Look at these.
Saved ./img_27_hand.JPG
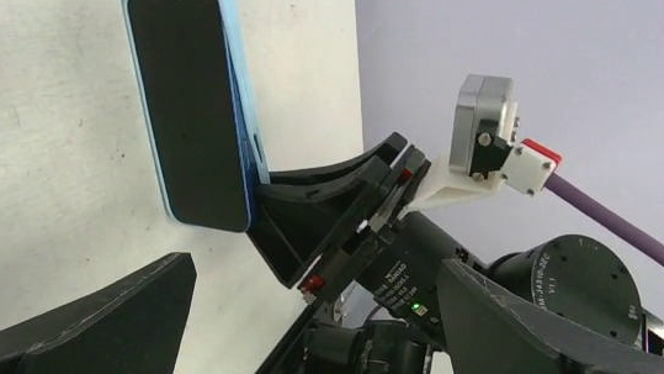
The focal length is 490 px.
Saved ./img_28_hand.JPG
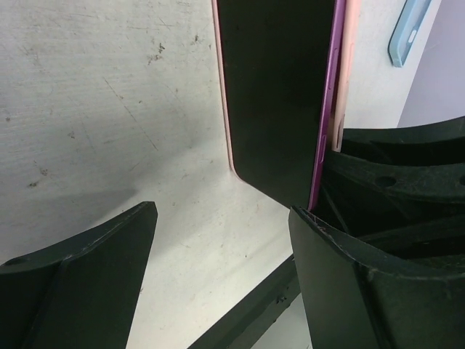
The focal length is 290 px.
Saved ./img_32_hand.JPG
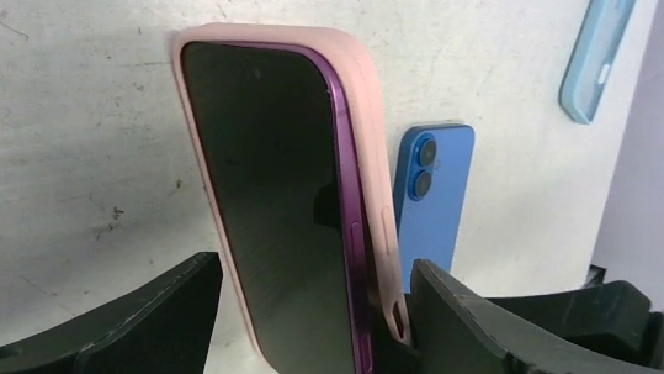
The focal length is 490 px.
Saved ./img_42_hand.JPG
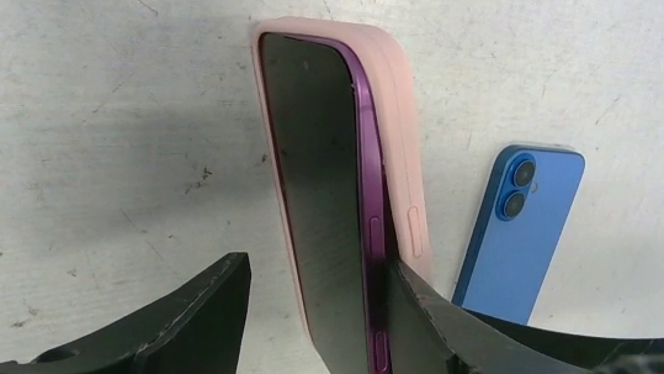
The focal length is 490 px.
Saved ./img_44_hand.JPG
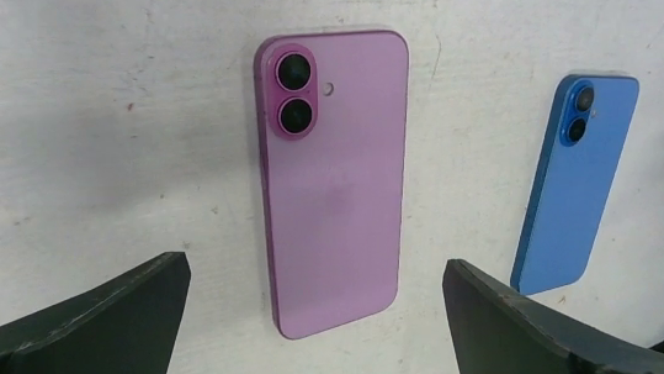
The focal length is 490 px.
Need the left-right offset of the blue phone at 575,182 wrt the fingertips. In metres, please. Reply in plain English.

Around 0.16 meters to the right.

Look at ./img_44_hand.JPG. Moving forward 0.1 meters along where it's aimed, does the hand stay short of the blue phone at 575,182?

Yes.

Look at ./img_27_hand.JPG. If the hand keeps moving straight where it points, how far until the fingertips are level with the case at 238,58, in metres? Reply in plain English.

Around 0.15 meters to go.

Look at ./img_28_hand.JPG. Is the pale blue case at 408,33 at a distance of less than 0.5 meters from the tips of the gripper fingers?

Yes.

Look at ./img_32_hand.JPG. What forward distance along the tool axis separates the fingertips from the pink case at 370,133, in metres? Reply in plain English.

0.01 meters.

